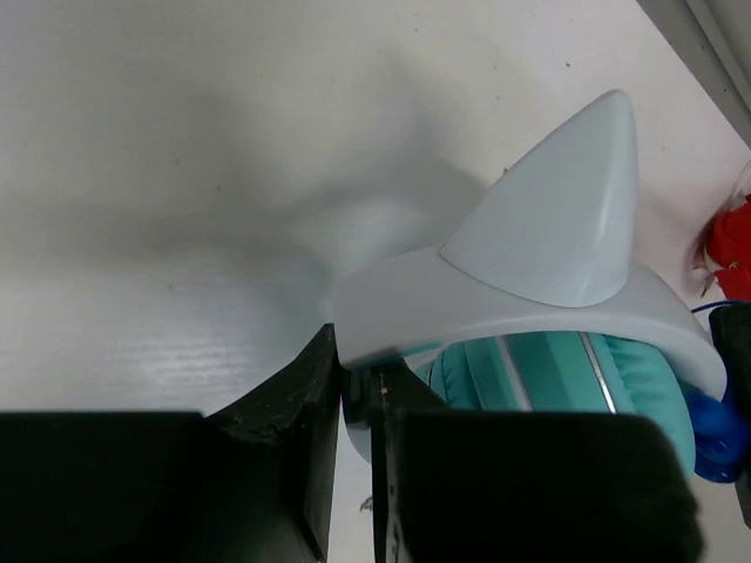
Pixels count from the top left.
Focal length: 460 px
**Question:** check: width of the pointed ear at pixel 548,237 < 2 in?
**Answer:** yes

